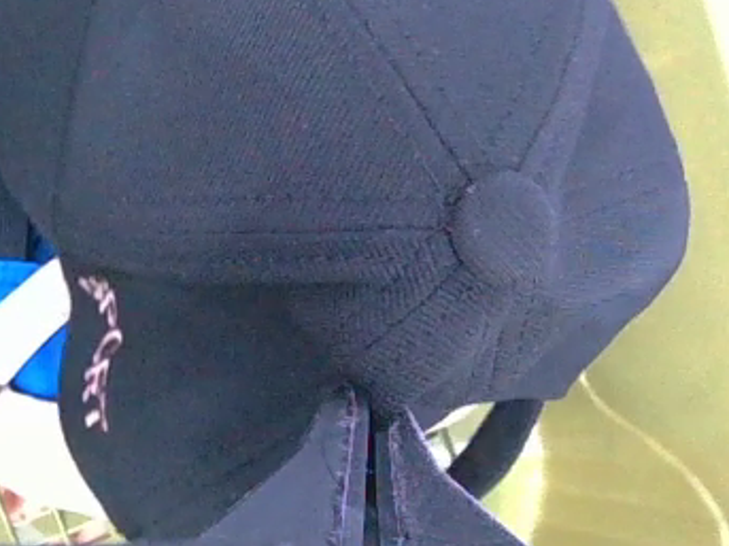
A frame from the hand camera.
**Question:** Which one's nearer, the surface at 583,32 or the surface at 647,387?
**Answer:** surface at 583,32

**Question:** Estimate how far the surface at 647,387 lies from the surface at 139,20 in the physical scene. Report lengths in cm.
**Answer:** 24.3

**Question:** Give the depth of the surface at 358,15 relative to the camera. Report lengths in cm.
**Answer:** 12.3

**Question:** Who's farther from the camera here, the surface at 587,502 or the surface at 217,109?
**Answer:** surface at 587,502

